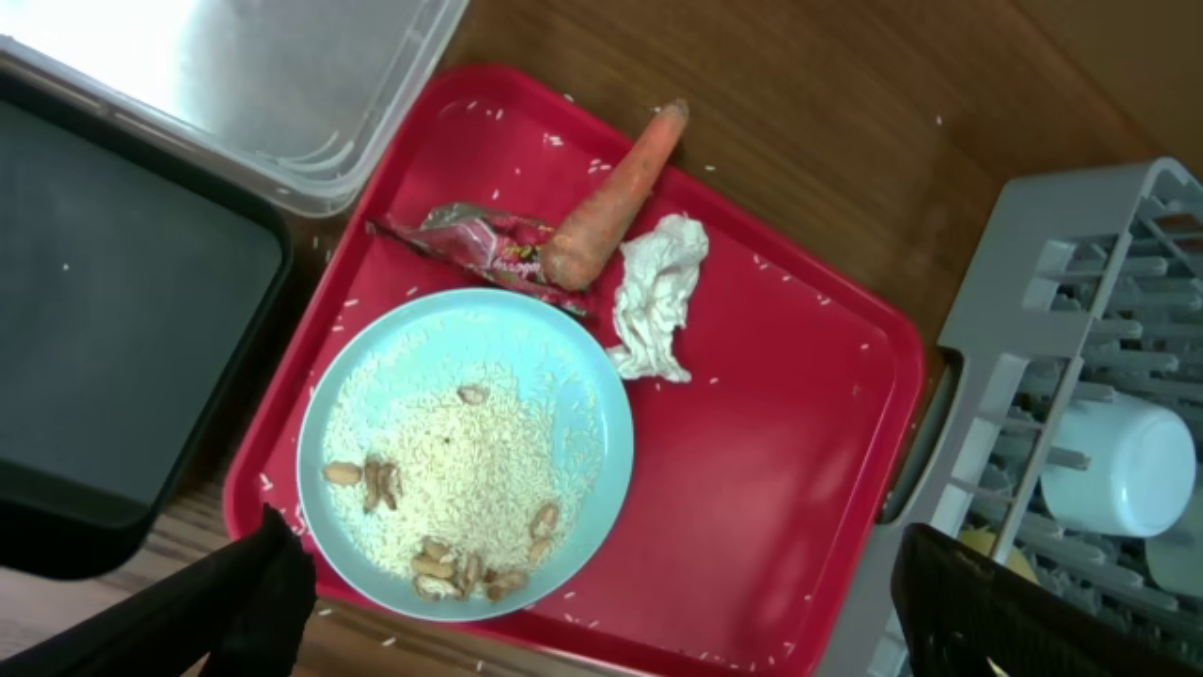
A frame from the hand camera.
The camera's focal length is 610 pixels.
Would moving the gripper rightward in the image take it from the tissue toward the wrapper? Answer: No.
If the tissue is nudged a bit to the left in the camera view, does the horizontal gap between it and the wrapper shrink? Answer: Yes.
